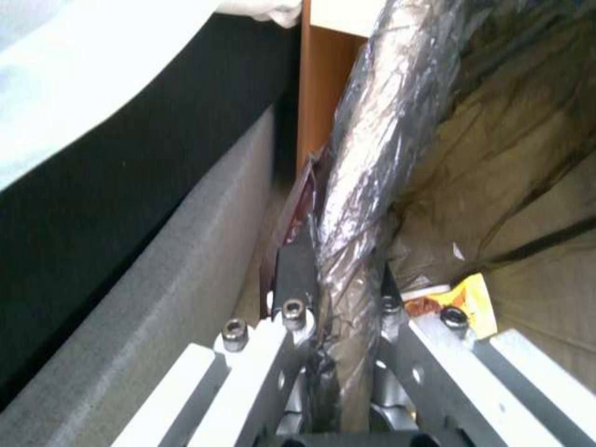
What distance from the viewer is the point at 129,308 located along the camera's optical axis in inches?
10.46

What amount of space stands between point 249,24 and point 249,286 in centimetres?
30.5

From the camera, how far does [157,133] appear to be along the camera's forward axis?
0.27 meters

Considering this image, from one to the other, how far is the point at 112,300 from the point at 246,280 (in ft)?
0.82

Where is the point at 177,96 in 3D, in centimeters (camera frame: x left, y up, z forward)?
(10.9, 8.7, 27.4)

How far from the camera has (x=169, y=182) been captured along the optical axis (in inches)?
11.94

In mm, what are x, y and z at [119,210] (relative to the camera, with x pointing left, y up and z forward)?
(149, 9, 252)

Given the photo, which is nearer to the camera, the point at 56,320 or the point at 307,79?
the point at 56,320

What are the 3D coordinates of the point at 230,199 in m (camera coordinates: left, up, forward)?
(0.083, 0.024, 0.378)

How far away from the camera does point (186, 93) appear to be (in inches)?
11.21

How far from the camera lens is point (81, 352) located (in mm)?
237

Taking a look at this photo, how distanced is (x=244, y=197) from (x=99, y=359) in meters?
0.24

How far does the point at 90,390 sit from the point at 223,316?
0.21 m

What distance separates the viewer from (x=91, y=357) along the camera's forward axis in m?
0.24

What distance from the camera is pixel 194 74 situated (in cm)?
28.4

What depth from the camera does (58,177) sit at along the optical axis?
19.3 cm

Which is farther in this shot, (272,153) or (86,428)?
(272,153)

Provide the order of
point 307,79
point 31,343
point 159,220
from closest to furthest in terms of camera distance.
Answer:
point 31,343, point 159,220, point 307,79

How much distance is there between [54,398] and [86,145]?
13.9cm

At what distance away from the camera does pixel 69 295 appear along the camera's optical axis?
231 mm

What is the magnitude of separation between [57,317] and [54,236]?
0.05 metres

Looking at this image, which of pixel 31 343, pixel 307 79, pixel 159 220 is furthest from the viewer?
pixel 307 79

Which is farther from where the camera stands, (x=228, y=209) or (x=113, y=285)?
(x=228, y=209)
